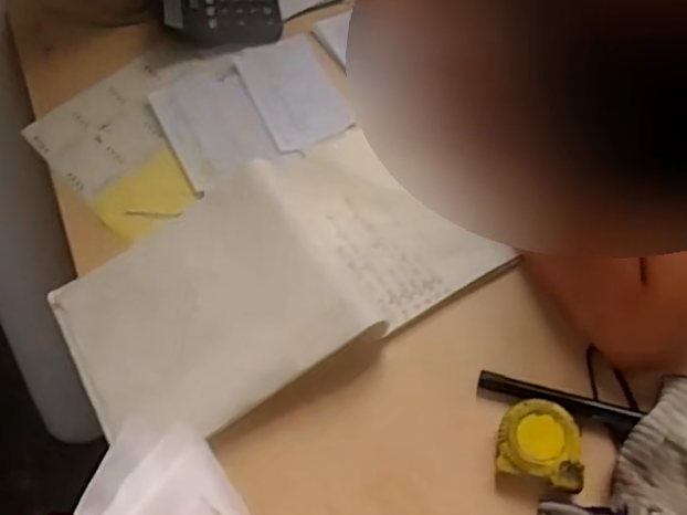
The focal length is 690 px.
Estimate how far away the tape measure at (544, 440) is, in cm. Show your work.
Edge pixels: (553, 402), (553, 487)
Actual size ≈ 6.9 cm
Apparent size = 487 − 402 = 85 px
Depth = focal length × actual size ÷ apparent size = 690 × 6.9 ÷ 85 = 56.0 cm
